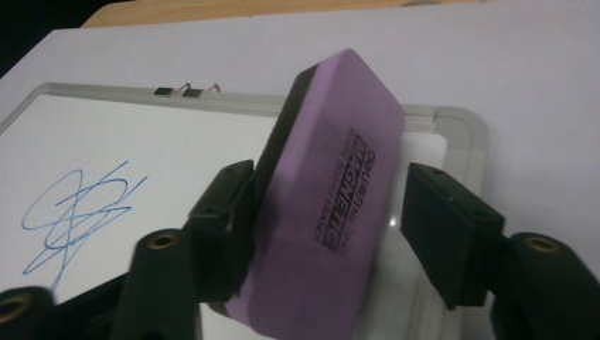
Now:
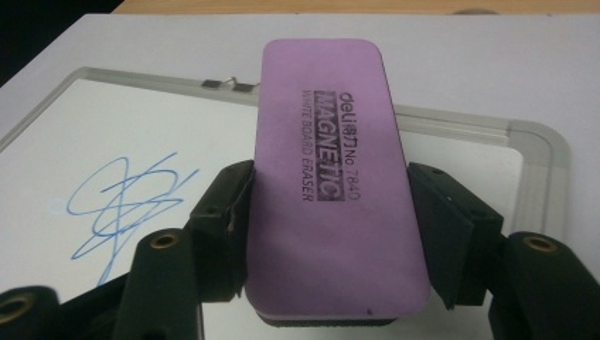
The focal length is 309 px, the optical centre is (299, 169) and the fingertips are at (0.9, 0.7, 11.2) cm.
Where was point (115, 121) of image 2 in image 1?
[72, 134]
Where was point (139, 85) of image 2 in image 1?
[96, 97]
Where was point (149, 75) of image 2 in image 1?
[107, 87]
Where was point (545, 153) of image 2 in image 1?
[466, 137]
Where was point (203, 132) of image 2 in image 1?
[153, 139]
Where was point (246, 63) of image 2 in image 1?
[202, 68]
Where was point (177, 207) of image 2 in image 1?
[125, 215]
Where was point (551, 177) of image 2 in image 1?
[470, 160]
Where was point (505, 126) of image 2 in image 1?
[432, 113]
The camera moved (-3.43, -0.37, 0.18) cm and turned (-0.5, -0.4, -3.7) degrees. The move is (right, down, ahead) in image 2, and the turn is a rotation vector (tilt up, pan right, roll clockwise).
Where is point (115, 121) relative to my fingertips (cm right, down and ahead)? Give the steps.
Same point in image 1: (72, 134)
Lens distortion: small
Corrected for the turn = (72, 134) rotated by (0.5, 0.4, 3.7) degrees = (78, 117)
Parallax in x = 78 - 115 = -37 px
Pixels from centre = 78 - 299 = -221 px
Depth = (focal length * move right - pixels from centre * move ahead) / parallax = (309 * (-3.43) - (-221) * 0.18) / (-37) = (-1059.87 - (-39.78)) / (-37) = -1020.09 / (-37) = 27.6 cm
Right of the camera: about -16.6 cm
Down from the camera: about -4.4 cm
From the fingertips = (right, down, depth) - fingertips = (-16.6, -4.4, 27.6) - (0.9, 0.7, 11.2) = (-17.5, -5.1, 16.4) cm
Between the fingers? no
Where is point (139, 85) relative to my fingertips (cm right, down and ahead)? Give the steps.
Same point in image 1: (96, 97)
Lens distortion: small
Corrected for the turn = (96, 97) rotated by (0.5, 0.4, 3.7) degrees = (104, 82)
Parallax in x = 104 - 139 = -35 px
Pixels from centre = 104 - 299 = -195 px
Depth = (focal length * move right - pixels from centre * move ahead) / parallax = (309 * (-3.43) - (-195) * 0.18) / (-35) = (-1059.87 - (-35.1)) / (-35) = -1024.77 / (-35) = 29.3 cm
Right of the camera: about -15.3 cm
Down from the camera: about -8.1 cm
From the fingertips = (right, down, depth) - fingertips = (-15.3, -8.1, 29.3) - (0.9, 0.7, 11.2) = (-16.2, -8.8, 18.1) cm
Between the fingers? no
